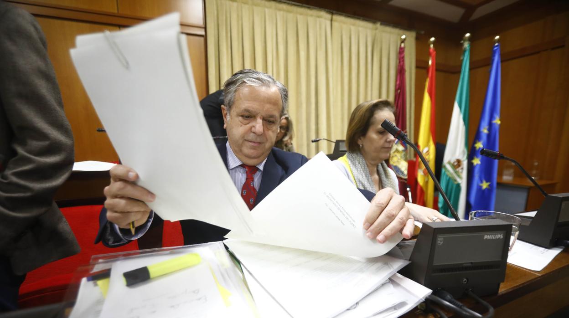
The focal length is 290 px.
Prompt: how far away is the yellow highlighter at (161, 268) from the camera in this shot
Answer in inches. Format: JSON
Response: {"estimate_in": 16.0}

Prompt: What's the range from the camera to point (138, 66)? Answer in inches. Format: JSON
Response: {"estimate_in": 11.3}

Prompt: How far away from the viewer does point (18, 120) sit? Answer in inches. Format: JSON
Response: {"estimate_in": 21.2}

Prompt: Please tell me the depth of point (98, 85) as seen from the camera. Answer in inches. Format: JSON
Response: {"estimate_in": 12.3}

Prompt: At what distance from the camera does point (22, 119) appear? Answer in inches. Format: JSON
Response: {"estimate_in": 21.2}

